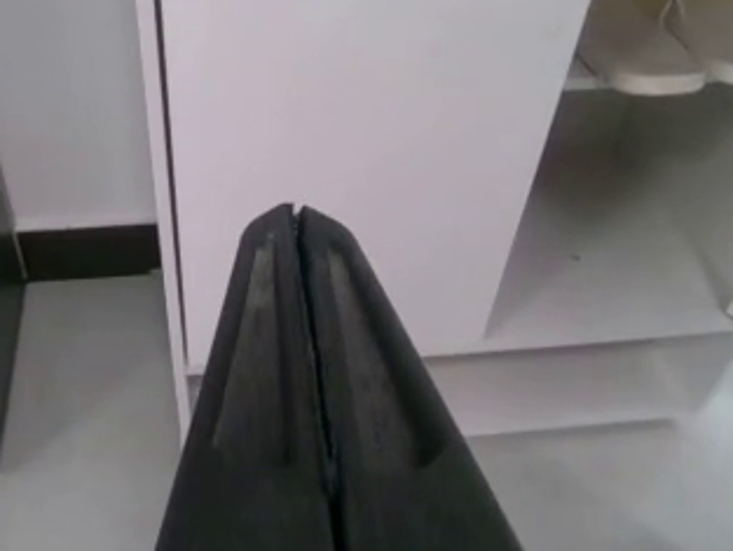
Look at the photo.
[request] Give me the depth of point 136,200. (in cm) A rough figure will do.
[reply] 76
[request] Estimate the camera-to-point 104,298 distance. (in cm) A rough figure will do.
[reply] 77
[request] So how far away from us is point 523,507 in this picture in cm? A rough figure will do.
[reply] 69
